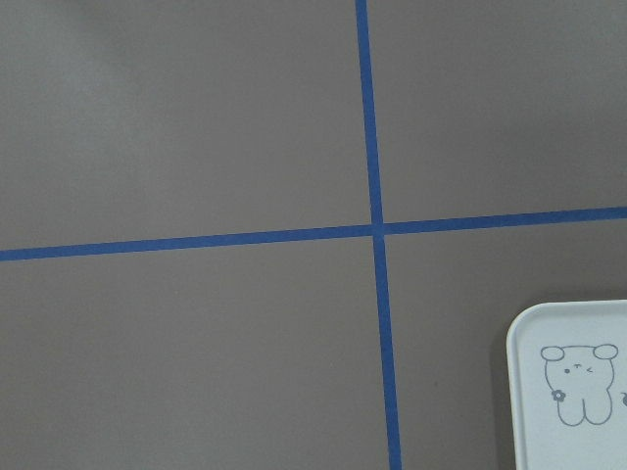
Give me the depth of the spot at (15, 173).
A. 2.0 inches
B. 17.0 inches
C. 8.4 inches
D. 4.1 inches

B

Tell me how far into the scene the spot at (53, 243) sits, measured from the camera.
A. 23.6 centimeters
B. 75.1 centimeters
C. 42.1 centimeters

C

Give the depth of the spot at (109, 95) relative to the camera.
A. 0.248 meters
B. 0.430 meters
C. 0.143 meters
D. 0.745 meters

B

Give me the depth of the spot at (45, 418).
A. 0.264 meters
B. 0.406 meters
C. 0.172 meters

B

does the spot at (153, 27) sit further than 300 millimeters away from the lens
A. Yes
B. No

A

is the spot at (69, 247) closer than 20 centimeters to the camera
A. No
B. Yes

A

